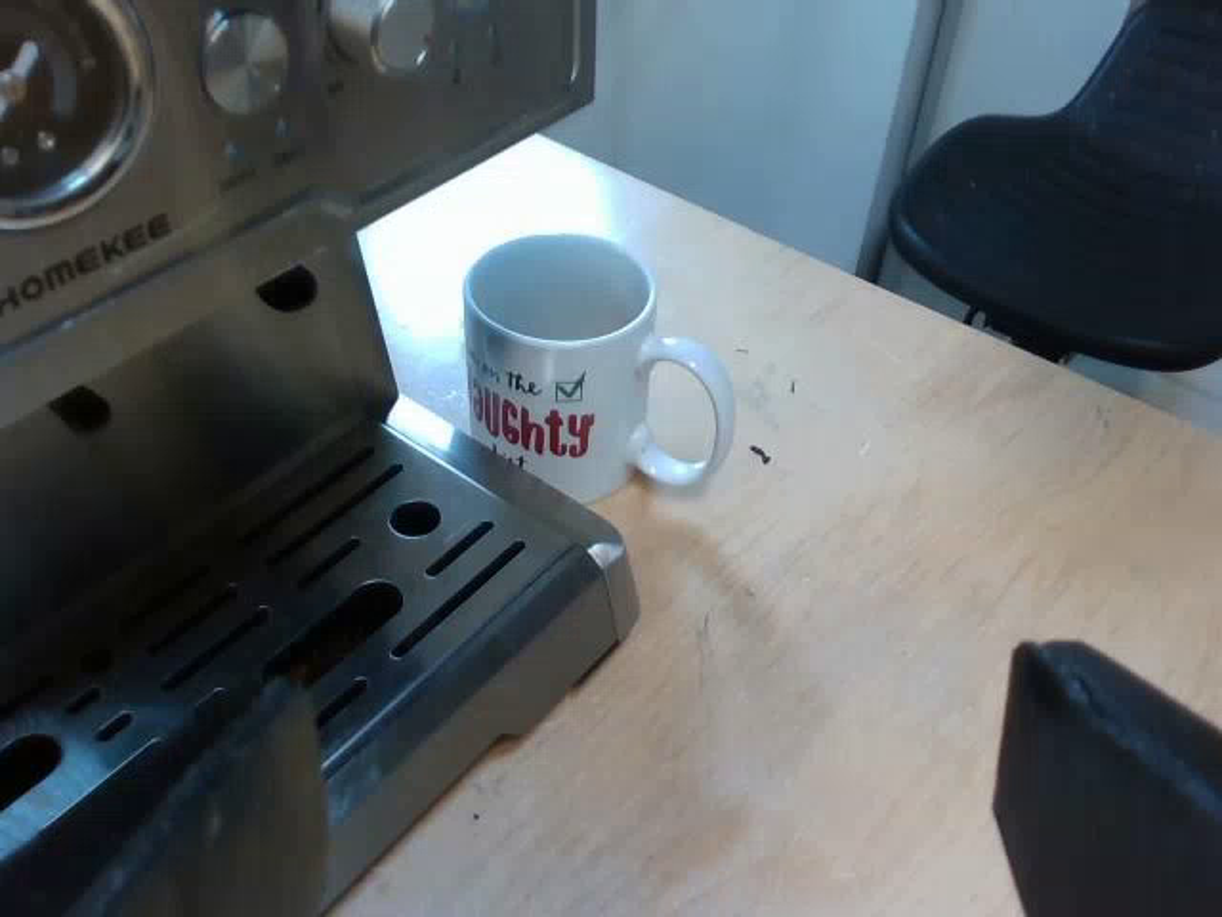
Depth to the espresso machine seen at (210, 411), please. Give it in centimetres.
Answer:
40.2 cm or so.
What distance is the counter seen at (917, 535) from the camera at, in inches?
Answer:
Looks like 20.6 in.
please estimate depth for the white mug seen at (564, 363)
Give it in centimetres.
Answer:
It's about 45.6 cm away.
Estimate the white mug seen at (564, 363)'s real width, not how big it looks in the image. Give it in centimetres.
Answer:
Approximately 10.6 cm.
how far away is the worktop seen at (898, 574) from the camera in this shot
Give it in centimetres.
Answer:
It's 50.5 cm away.
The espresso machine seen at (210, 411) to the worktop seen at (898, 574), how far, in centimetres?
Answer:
approx 28.9 cm
